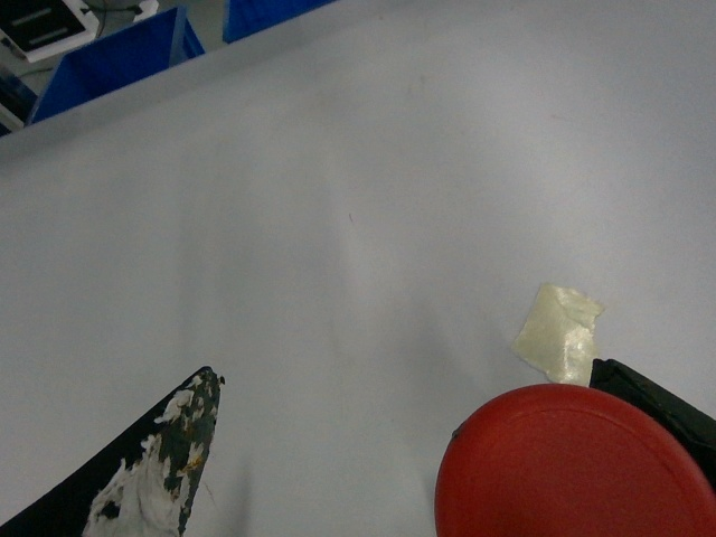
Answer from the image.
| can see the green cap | No. |
| the spot at pixel <462, 199> z-depth | 175 millimeters. |
| can see the yellowish tape scrap | Yes. |
